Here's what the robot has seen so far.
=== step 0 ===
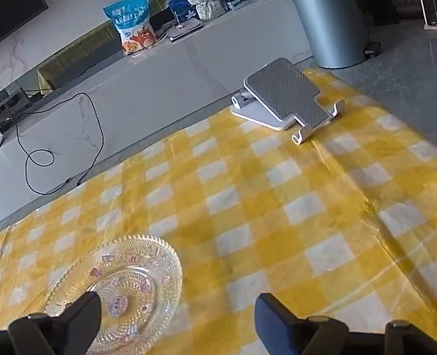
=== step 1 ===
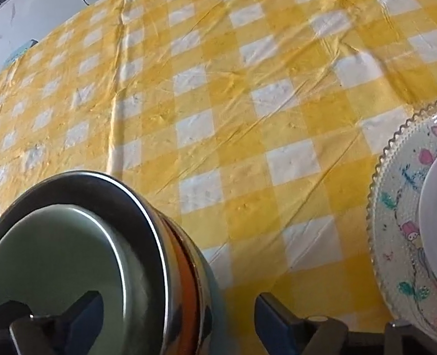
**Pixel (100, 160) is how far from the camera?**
1.0 feet

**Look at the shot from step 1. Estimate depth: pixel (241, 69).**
0.9 feet

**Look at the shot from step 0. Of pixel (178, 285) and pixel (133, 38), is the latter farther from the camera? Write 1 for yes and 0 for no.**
1

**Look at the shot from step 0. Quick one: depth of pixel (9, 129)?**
4.9 feet

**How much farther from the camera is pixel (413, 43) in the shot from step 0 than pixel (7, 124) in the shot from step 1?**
2.7 feet

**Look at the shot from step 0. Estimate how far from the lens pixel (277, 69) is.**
1.3 feet

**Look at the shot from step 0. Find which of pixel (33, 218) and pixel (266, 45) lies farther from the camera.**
pixel (266, 45)

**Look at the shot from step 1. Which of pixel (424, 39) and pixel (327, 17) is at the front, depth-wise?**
pixel (424, 39)

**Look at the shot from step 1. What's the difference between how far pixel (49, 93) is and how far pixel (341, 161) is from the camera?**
0.7 feet

